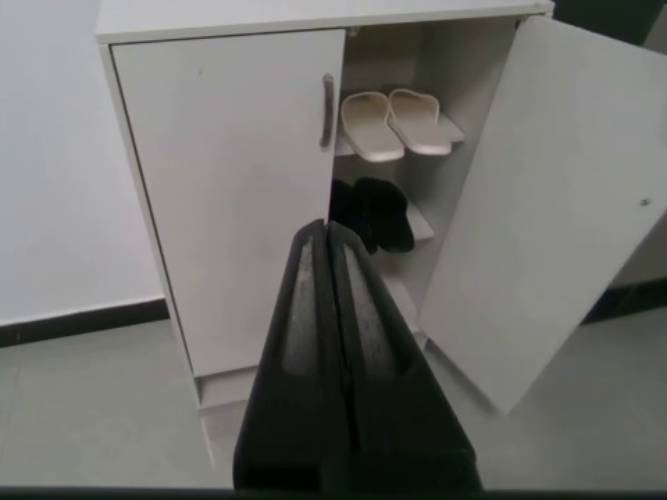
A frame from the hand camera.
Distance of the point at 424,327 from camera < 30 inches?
No.
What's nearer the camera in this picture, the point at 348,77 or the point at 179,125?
The point at 179,125.
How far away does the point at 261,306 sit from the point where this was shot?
33.9 inches.
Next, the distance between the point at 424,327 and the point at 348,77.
23.0 inches.
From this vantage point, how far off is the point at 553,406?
47.5 inches.
